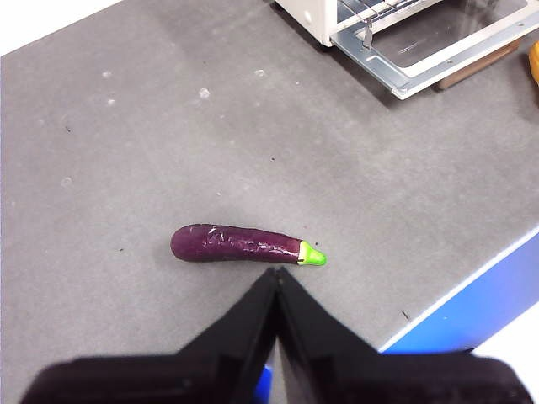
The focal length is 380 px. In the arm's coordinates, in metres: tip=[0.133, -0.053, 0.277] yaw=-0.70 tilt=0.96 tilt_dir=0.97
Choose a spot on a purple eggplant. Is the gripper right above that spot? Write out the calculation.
Purple eggplant: at (244, 246)
Where the gripper would land: (319, 403)
Error right in the picture ≈ -0.066 m
Error up in the picture ≈ 0.142 m
Picture right, in the arm's axes = (cos(yaw), sin(yaw)) = (cos(-0.70), sin(-0.70)) = (0.765, -0.644)
Picture up, in the arm's axes = (-sin(yaw), cos(yaw)) = (0.644, 0.765)
Move = error right · picture right + error up · picture up = -0.066 · (0.765, -0.644) + 0.142 · (0.644, 0.765) = (0.041, 0.151) m
Target = tip + move = (0.133, -0.053) + (0.041, 0.151) = (0.174, 0.098) m
Distance to move = √(0.041² + 0.151²) = 0.156 m
Lined up (within 0.02 m)? 0.156 ≥ 0.02, so no
